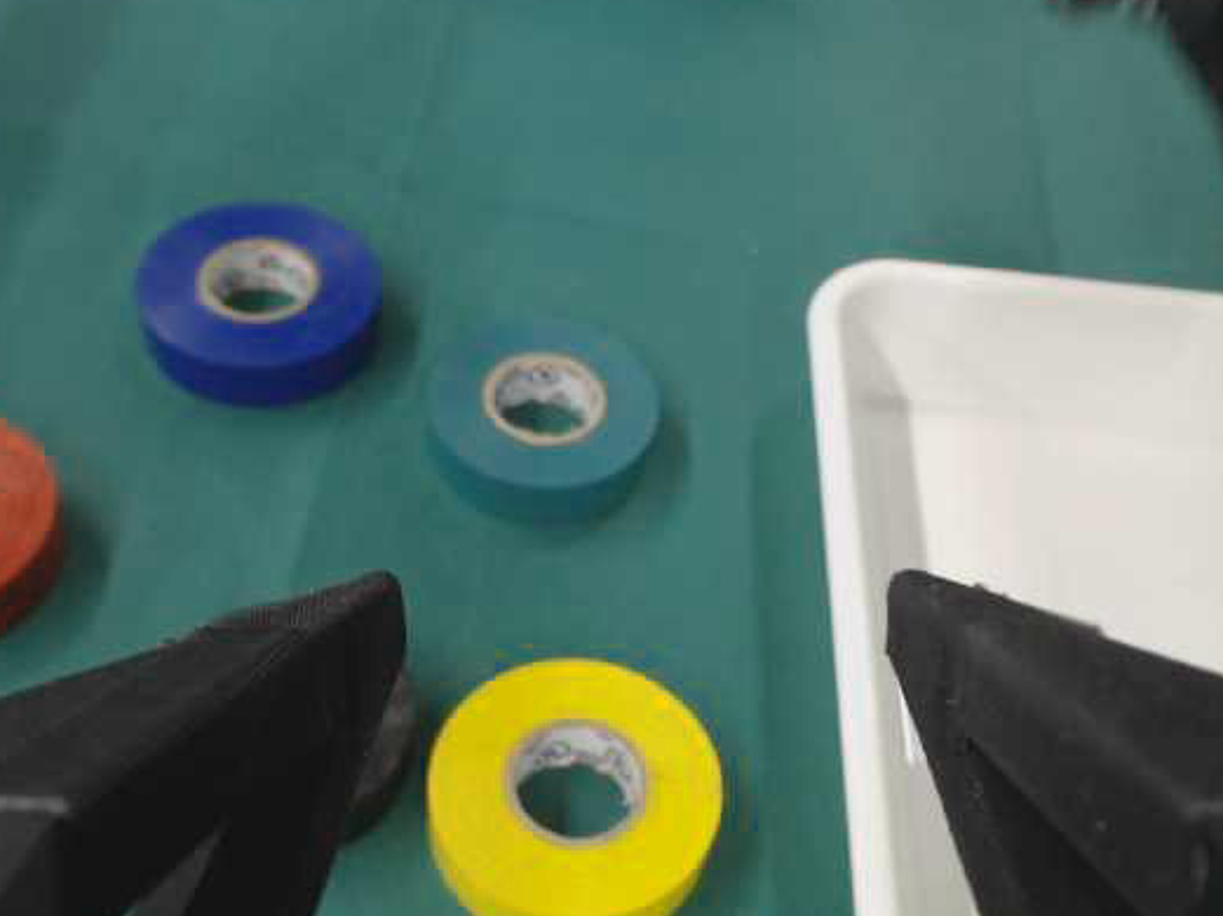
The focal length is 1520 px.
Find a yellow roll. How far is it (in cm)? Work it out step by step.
Location: (555, 893)
Endpoints: (430, 805), (721, 805)
Size in pixels = 721 − 430 = 291 px
Physical size ≈ 7.3 cm
Distance from the camera = focal length × physical size ÷ size in pixels = 1520 × 7.3 ÷ 291 = 38.1 cm
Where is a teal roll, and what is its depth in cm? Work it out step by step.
Location: (545, 412)
Endpoints: (430, 422), (658, 422)
Size in pixels = 658 − 430 = 228 px
Physical size ≈ 6.8 cm
Distance from the camera = focal length × physical size ÷ size in pixels = 1520 × 6.8 ÷ 228 = 45.3 cm
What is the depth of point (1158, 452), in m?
0.514
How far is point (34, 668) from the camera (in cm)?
39.9
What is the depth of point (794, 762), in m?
0.418
